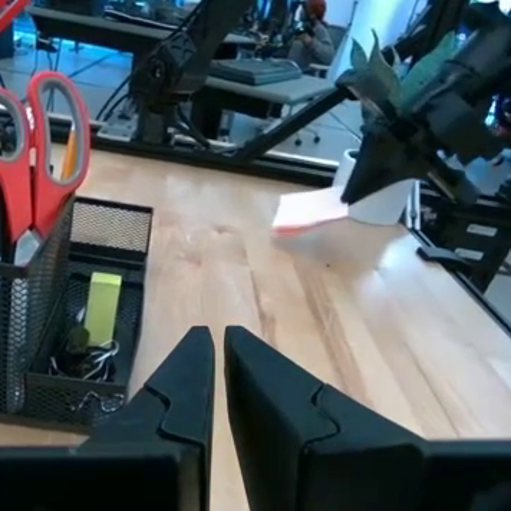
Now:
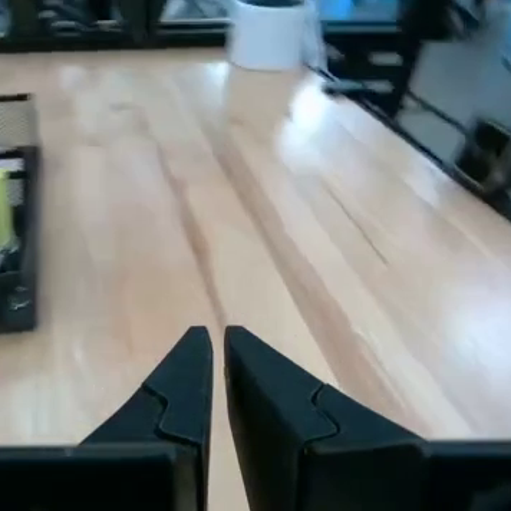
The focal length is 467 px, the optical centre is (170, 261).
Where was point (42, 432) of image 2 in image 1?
out of view
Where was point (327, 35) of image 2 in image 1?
[423, 196]
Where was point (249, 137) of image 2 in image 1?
[339, 285]
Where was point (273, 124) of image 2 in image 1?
[363, 276]
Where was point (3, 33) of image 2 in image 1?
[129, 137]
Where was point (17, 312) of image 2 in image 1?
[106, 415]
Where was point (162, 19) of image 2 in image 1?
[269, 151]
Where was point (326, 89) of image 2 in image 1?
[418, 251]
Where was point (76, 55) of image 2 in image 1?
[188, 169]
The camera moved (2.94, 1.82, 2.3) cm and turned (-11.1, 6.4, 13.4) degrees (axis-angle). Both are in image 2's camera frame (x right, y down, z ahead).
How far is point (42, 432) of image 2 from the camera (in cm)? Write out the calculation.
Match in image 1: out of view, so can't triangulate
Depth by eye ≈ 19.5 cm
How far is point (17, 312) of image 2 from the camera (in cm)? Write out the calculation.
Match in image 1: (106, 415)
Lens distortion: small
Corrected for the turn = (106, 415) rotated by (11.1, -6.4, -13.4) degrees = (83, 338)
Disparity in x = 83 − 17 = 66 px
Pixels from centre = 83 − 170 = -87 px
Depth = (focal length × move right − pixels from centre × move ahead) ÷ disparity = (467 × 2.94 − (-87) × 2.3) ÷ 66 = (1372.98 − (-200.1)) ÷ 66 = 1573.08 ÷ 66 = 23.8 cm
